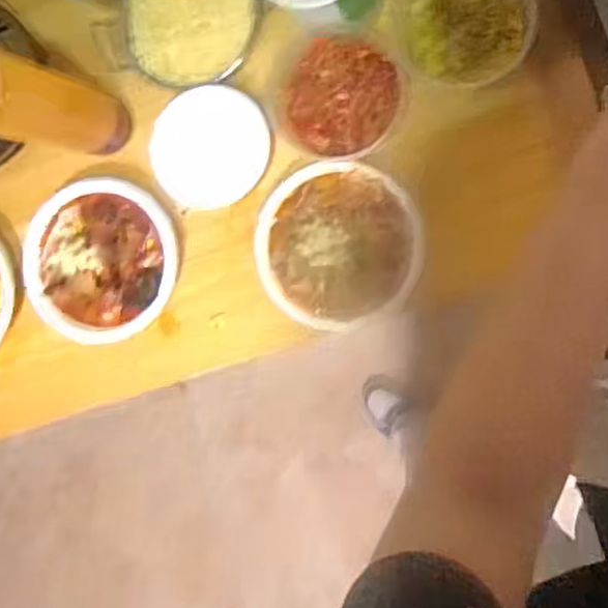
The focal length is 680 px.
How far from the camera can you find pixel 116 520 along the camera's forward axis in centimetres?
171.7

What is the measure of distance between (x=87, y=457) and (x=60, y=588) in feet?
1.024

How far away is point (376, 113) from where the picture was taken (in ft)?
2.039

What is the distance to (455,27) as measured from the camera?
0.599 meters

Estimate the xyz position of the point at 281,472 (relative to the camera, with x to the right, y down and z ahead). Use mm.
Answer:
(-36, 365, 1632)

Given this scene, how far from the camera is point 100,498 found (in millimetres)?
1703

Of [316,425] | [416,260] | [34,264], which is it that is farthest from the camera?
[316,425]

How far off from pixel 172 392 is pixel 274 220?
1008 mm

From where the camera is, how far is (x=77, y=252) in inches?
27.52

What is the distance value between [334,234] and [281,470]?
1100 mm

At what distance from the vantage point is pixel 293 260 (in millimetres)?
639

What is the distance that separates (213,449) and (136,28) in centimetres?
113.0

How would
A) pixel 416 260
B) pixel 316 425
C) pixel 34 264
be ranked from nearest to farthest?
1. pixel 416 260
2. pixel 34 264
3. pixel 316 425

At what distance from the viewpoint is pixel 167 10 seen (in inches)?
26.05

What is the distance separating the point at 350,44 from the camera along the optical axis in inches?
24.93

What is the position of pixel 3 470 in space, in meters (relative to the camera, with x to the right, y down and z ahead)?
(-0.667, 0.360, 1.748)

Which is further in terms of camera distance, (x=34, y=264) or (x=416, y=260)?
(x=34, y=264)

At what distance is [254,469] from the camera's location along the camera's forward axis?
163.9cm

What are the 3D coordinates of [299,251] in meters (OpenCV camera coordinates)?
(0.000, -0.053, 0.634)

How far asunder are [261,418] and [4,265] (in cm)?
93.1

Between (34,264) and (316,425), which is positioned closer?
(34,264)

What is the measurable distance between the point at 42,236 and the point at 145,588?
123.4 centimetres
